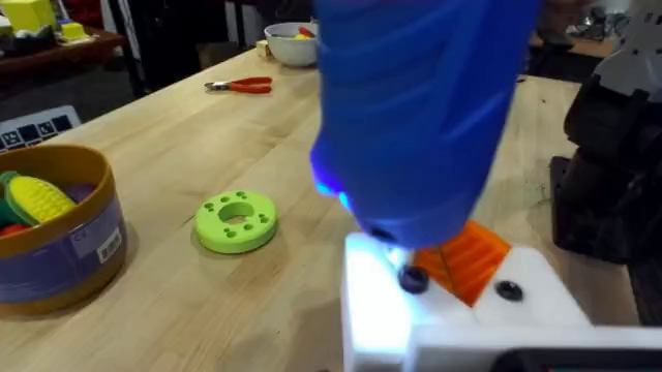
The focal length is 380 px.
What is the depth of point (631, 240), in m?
0.40
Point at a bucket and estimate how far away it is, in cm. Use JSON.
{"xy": [52, 248], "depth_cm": 28.9}
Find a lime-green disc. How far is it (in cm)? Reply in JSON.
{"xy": [237, 219], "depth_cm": 42.7}
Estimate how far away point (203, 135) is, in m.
0.59
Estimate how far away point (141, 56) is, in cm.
242.7
